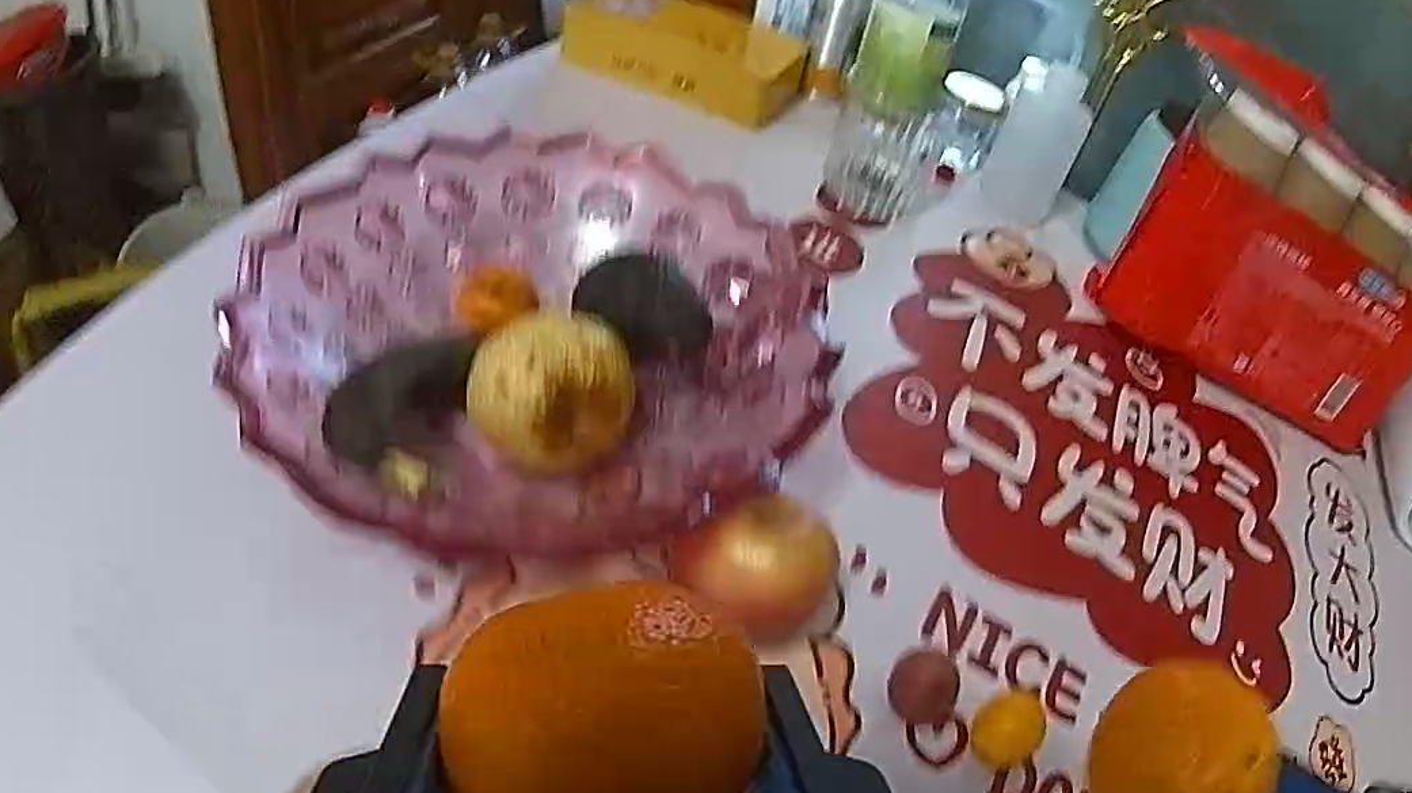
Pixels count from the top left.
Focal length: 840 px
(1) I need the width of the yellow apple at (550, 392). Give it in inches. Round it.
Solution: 3
(2) hey which is further back, the yellow box at (682, 53) or the yellow apple at (550, 392)
Solution: yellow box
(3) How far apart, point to point, are the yellow box at (682, 53) and the red box at (1272, 294)? Give it in inches. Round it.
Solution: 18
(4) Where along the depth axis is the red box at (1272, 294), counting from the camera? Give it in inches. Round it.
Solution: 16
